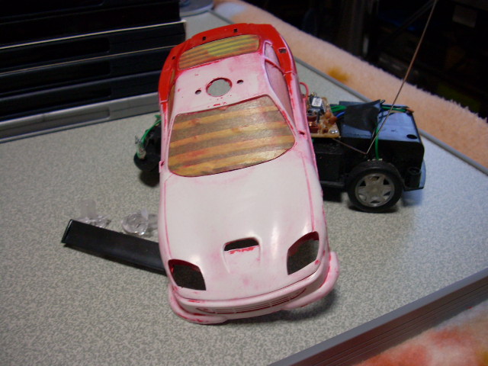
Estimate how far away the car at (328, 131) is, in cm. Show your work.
Opposite edges: (135, 138), (425, 168)
True span: about 16.2 cm
Span in the image = sqrt((425 - 135)^2 + (168 - 138)^2) = 292 px
Focal length: about 520 px
Distance from the camera = focal length * true span / span in the image = 520 * 16.2 / 292 = 28.8 cm
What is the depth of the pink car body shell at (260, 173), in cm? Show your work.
Opposite edges: (207, 30), (262, 315)
True span: about 13.2 cm
Span in the image = sqrt((262 - 207)^2 + (315 - 30)^2) = 290 px
Distance from the camera = focal length * true span / span in the image = 520 * 13.2 / 290 = 23.7 cm
